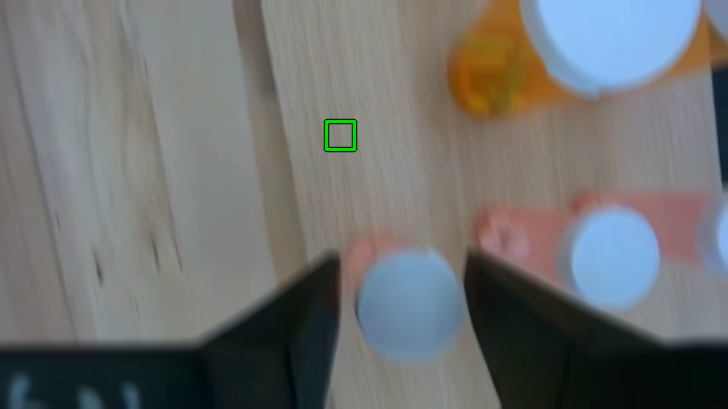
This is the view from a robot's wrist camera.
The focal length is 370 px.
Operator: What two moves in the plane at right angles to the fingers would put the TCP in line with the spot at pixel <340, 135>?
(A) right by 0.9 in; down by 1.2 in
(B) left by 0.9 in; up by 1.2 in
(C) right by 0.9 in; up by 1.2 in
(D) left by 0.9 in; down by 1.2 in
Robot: (B) left by 0.9 in; up by 1.2 in
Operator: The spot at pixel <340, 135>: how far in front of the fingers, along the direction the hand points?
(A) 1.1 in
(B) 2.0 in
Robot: (B) 2.0 in
